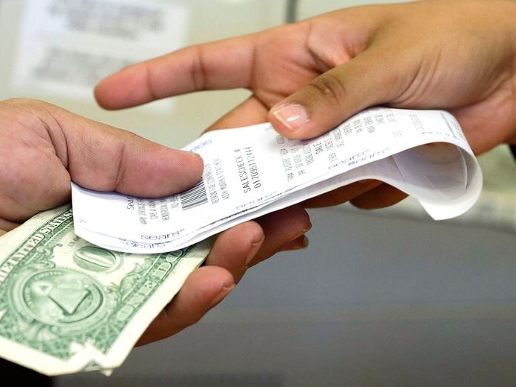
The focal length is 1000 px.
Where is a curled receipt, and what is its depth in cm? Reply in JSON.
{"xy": [289, 179], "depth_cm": 43.8}
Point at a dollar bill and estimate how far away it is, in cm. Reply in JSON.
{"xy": [63, 295], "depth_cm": 40.2}
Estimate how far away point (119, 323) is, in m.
0.395
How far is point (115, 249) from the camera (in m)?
0.425
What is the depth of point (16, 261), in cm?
41.2
